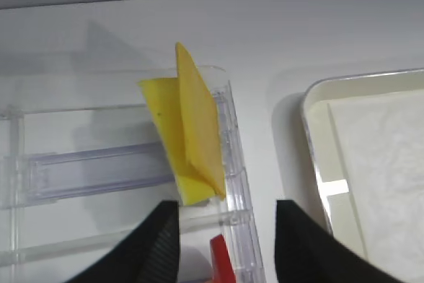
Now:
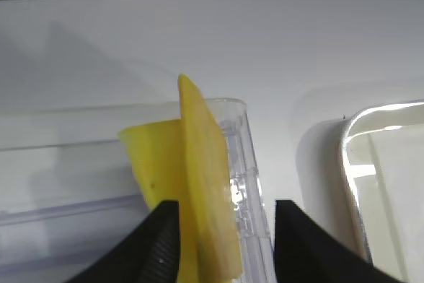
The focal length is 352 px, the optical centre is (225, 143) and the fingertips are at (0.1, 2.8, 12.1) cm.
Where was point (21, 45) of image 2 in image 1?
[67, 37]
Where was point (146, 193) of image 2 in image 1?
[155, 119]
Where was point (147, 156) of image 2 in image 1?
[155, 94]
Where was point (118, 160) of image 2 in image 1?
[136, 119]
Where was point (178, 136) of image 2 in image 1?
[176, 88]
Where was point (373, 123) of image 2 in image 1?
[328, 93]
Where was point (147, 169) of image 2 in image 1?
[155, 104]
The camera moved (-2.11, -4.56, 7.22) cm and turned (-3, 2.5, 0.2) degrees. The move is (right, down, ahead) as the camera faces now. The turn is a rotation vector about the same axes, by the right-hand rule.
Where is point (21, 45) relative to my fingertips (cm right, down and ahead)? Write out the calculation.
Same point in image 1: (67, 37)
Lens distortion: small
With the camera's turn undone = (67, 37) rotated by (3, -2.5, -0.2) degrees = (45, 15)
Parallax in y = 15 - 45 = -30 px
Pixels from centre = 15 - 143 = -128 px
Depth = (focal length * move down - pixels from centre * move ahead) / parallax = (352 * (-4.56) - (-128) * 7.22) / (-30) = (-1605.12 - (-924.16)) / (-30) = -680.96 / (-30) = 22.7 cm
Right of the camera ~ -13.0 cm
Down from the camera ~ -6.2 cm
Offset = (right, down, depth) - fingertips = (-13.0, -6.2, 22.7) - (0.1, 2.8, 12.1) = (-13.1, -9.0, 10.6) cm
Between the fingers? no
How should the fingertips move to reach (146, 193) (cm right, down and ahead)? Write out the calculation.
Same point in image 1: (155, 119)
Lens distortion: small
With the camera's turn undone = (155, 119) rotated by (3, -2.5, -0.2) degrees = (138, 100)
Parallax in y = 100 - 193 = -93 px
Pixels from centre = 100 - 143 = -43 px
Depth = (focal length * move down - pixels from centre * move ahead) / parallax = (352 * (-4.56) - (-43) * 7.22) / (-93) = (-1605.12 - (-310.46)) / (-93) = -1294.66 / (-93) = 13.9 cm
Right of the camera = (x - centre x) * depth / focal length = (146 - 225) * 13.9 / 352 = -3.1 cm
Down from the camera = (y - centre y) * depth / focal length = (193 - 143) * 13.9 / 352 = 2.0 cm
Offset = (right, down, depth) - fingertips = (-3.1, 2.0, 13.9) - (0.1, 2.8, 12.1) = (-3.2, -0.8, 1.8) cm
Between the fingers? no
